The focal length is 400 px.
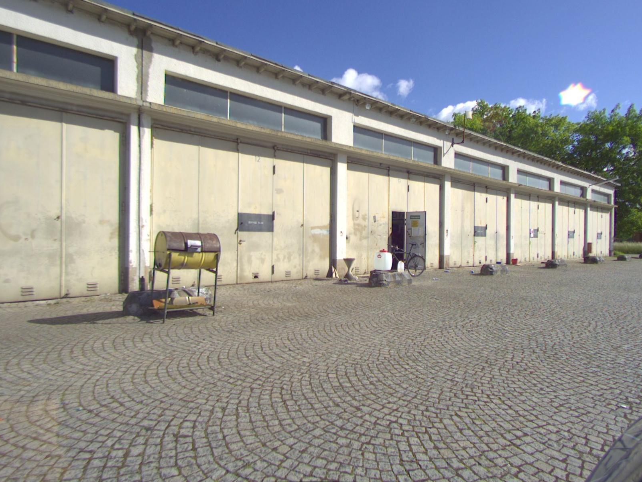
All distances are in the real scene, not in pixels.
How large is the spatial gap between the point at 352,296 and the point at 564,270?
11.5m

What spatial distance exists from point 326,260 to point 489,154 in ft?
35.3

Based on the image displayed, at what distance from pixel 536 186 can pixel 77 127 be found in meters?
21.1

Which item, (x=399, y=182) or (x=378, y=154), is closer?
(x=378, y=154)

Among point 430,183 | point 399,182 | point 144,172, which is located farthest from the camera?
point 430,183

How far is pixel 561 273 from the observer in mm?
15104

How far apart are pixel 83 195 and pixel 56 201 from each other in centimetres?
48

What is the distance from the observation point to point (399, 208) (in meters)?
14.5

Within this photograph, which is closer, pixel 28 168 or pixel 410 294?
pixel 28 168

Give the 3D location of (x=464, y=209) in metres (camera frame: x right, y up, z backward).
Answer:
(6.26, 1.32, -17.41)

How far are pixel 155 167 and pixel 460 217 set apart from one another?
12771mm

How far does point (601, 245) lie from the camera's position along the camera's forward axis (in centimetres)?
3000

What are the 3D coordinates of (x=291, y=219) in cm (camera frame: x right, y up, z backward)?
(-85, 57, -1132)

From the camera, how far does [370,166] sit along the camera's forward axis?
44.1 ft

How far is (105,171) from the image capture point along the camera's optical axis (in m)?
8.19

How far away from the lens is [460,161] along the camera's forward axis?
56.2 feet

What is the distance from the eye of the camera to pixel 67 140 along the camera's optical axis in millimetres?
7723

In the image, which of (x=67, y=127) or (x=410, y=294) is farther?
(x=410, y=294)

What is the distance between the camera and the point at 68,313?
6625 mm

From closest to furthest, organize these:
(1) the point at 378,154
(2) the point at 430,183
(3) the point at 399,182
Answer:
1. (1) the point at 378,154
2. (3) the point at 399,182
3. (2) the point at 430,183

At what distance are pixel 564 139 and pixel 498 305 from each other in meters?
32.5

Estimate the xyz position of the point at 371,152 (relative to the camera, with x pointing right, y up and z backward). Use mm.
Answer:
(1622, 2736, -12792)

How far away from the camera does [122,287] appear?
8.44m
